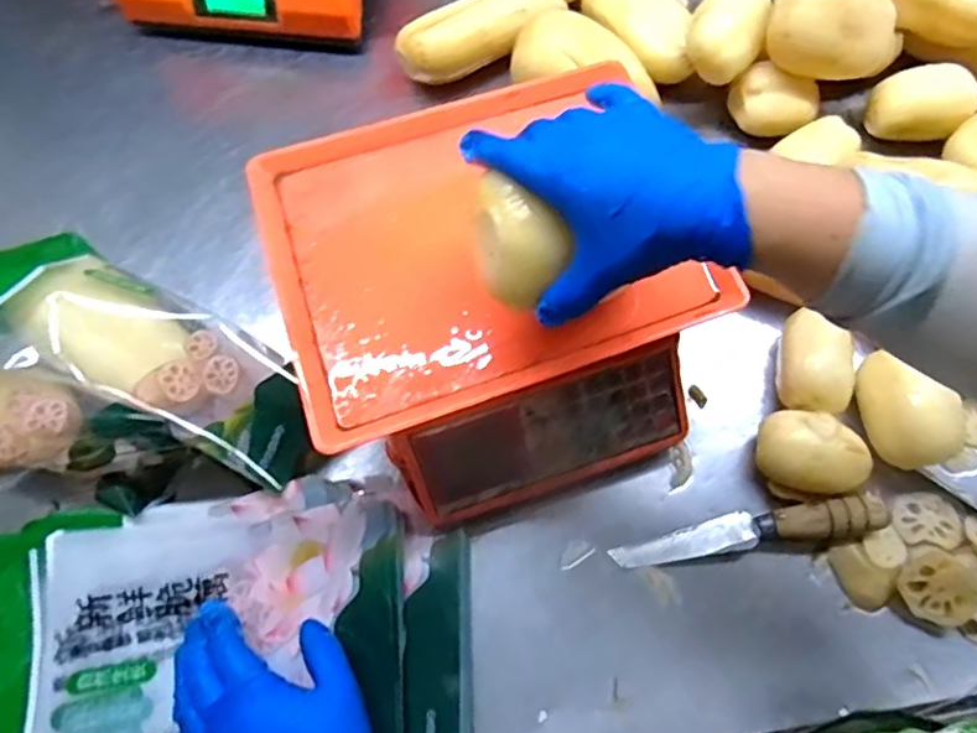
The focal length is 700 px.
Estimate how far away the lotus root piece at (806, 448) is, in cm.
53.3
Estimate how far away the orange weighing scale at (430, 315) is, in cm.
52.2
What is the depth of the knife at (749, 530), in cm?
51.7
